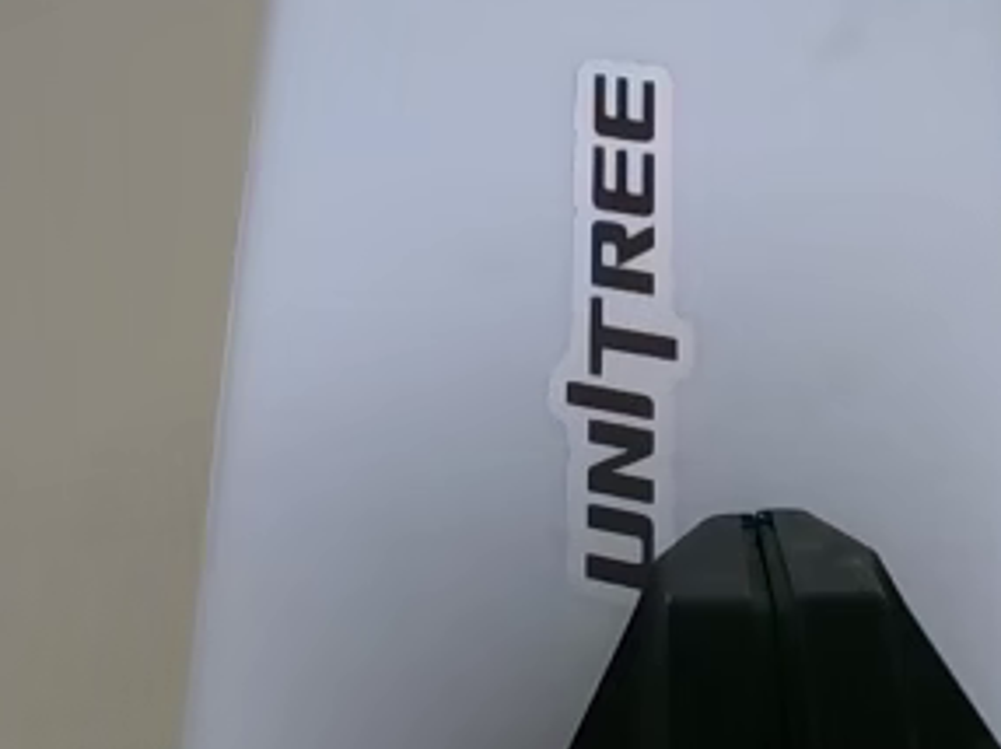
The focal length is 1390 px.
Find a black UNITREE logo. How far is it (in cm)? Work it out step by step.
Position in the image: (628, 358)
Endpoints: (576, 326), (688, 335)
Size in the image = sqrt((688 - 576)**2 + (335 - 326)**2) = 112 px
Physical size ~ 1.1 cm
Depth = focal length * physical size / size in the image = 1390 * 1.1 / 112 = 13.7 cm
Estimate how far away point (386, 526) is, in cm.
12.8
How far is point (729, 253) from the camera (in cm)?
13.5
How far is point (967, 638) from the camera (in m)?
0.127
